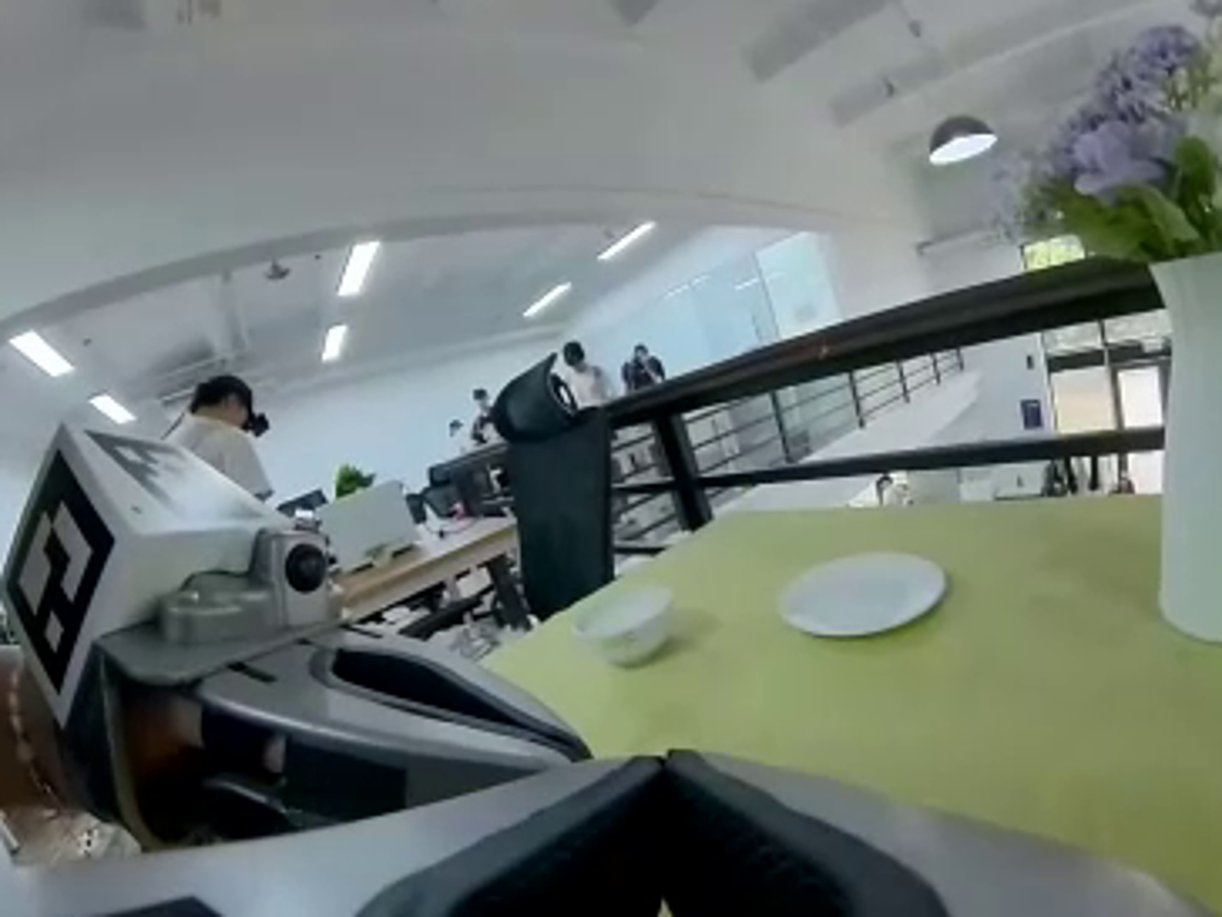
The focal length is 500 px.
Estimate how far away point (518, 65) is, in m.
2.339
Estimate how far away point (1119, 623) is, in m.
0.276
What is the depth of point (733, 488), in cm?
105.3
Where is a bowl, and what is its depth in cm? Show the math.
Pixel: (622, 623)
Opposite edges: (600, 655), (667, 588)
Size in pixels = √((667 - 600)² + (655 - 588)²) = 95 px
Physical size ≈ 8.9 cm
Depth = focal length × physical size / size in pixels = 500 × 8.9 / 95 = 46.8 cm
